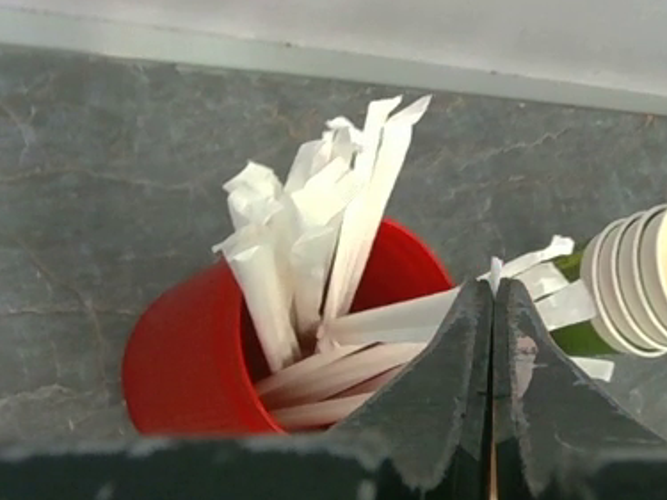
Q1. Kindly provide the distance between point (609, 433) and point (369, 182). Measure in meters. No need to be exact. Return JSON.
A1. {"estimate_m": 0.20}

Q2. Say the depth of point (609, 433). Measure in meters. No need to be exact. Return JSON.
A2. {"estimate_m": 0.07}

Q3. Does point (242, 141) or point (63, 484) sit farther from the camera? Return JSON.
A3. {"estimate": "point (242, 141)"}

Q4. So how much further back is point (40, 146) than point (273, 342), then, in meters? No need to be exact. Return JSON.
A4. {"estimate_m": 0.12}

Q5. i need the depth for point (369, 182)
Measure in meters. No need to be exact. Return JSON.
A5. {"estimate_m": 0.27}

